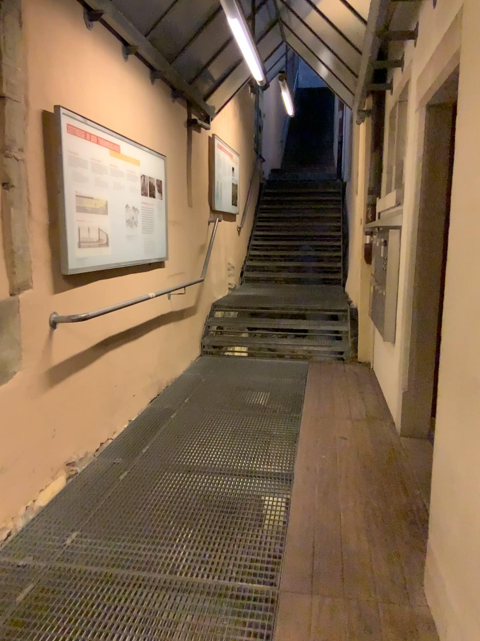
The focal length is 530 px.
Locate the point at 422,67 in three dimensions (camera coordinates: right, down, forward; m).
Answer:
(1.01, -1.36, 2.92)

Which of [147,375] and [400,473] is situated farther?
[147,375]

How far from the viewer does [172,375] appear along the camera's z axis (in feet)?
16.1

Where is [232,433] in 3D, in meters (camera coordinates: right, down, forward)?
(-0.04, 0.81, 3.59)

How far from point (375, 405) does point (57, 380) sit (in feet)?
8.14

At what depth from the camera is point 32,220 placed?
8.66 feet

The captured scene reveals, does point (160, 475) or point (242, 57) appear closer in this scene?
point (160, 475)

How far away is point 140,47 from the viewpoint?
151 inches

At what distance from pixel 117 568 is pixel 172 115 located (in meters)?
3.89

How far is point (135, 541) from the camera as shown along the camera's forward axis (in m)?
2.31

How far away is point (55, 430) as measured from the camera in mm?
2883

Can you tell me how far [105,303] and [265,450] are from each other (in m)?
1.40

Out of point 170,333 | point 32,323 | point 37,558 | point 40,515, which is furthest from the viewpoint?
point 170,333

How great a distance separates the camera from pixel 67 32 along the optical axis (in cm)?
294

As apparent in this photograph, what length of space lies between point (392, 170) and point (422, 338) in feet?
4.42

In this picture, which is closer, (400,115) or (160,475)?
(160,475)

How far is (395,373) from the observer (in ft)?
12.5

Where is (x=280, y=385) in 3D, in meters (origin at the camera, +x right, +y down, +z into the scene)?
(0.36, 0.64, 4.67)

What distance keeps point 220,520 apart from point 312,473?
718 millimetres

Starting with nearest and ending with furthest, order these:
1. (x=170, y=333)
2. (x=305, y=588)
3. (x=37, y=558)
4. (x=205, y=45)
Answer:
1. (x=305, y=588)
2. (x=37, y=558)
3. (x=205, y=45)
4. (x=170, y=333)

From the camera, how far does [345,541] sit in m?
2.32

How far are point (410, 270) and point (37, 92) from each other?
99.7 inches

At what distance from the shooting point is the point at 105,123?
345 centimetres
